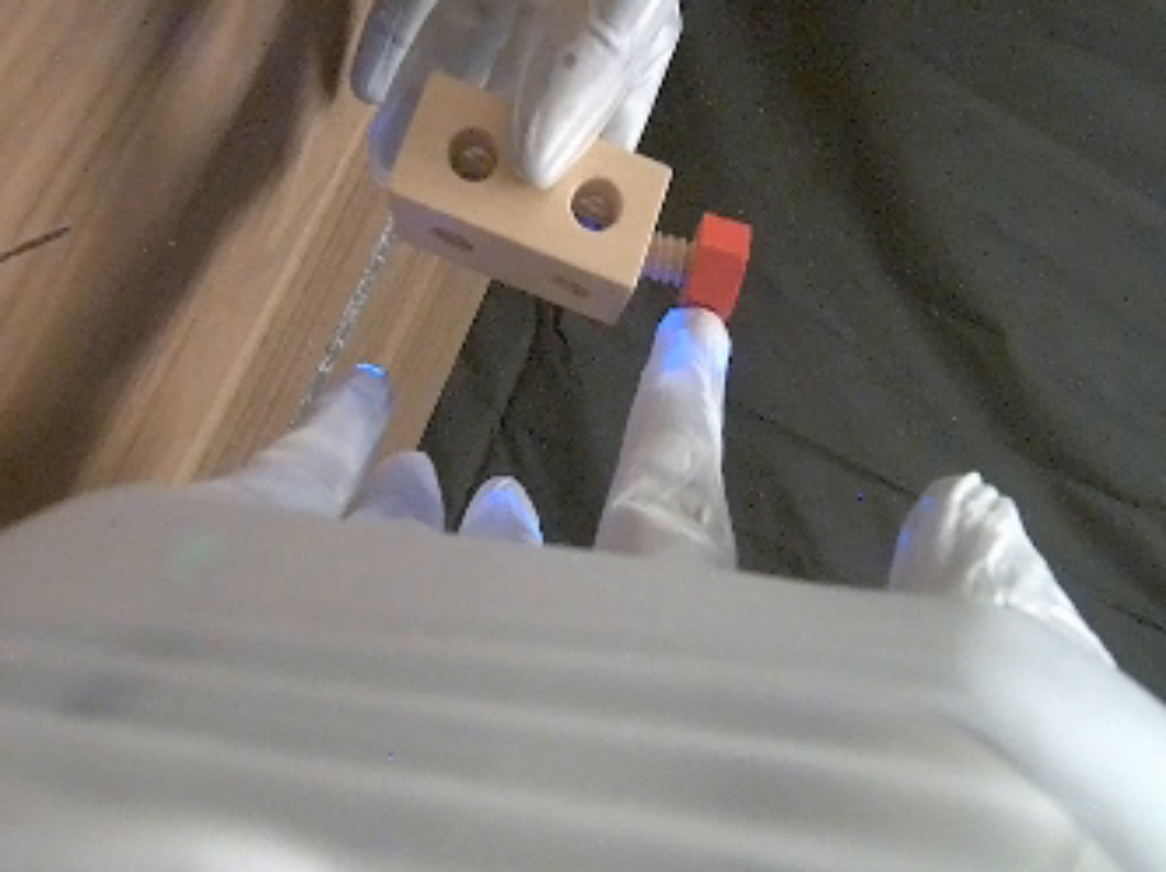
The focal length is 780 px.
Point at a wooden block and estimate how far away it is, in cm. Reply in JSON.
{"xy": [551, 239], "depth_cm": 17.6}
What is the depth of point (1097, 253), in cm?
74.2
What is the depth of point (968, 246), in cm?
72.8
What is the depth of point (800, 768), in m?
0.061
